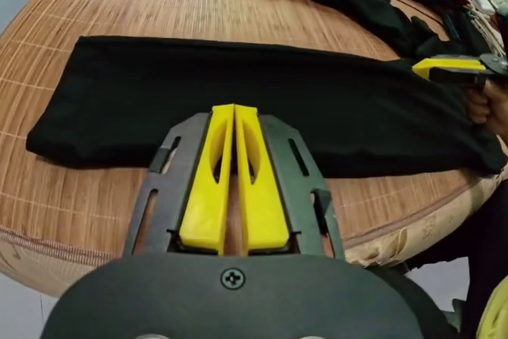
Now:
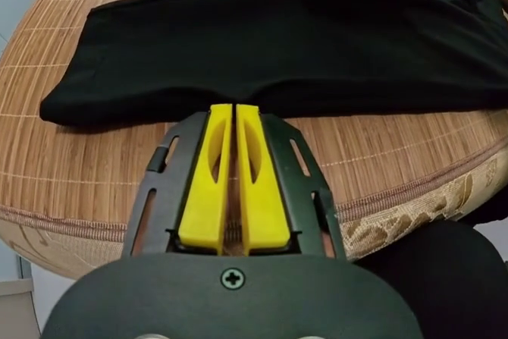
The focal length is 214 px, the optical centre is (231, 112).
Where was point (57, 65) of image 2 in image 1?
[41, 88]
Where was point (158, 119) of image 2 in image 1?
[135, 164]
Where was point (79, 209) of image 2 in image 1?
[56, 233]
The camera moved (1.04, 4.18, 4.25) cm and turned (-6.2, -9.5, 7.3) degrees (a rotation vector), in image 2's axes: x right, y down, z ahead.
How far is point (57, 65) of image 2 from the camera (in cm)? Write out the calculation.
Same point in image 1: (41, 88)
Lens distortion: too large to triangulate
Depth ≈ 27.8 cm
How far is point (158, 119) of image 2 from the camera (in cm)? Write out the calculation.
Same point in image 1: (135, 164)
Lens distortion: too large to triangulate
Depth ≈ 24.1 cm
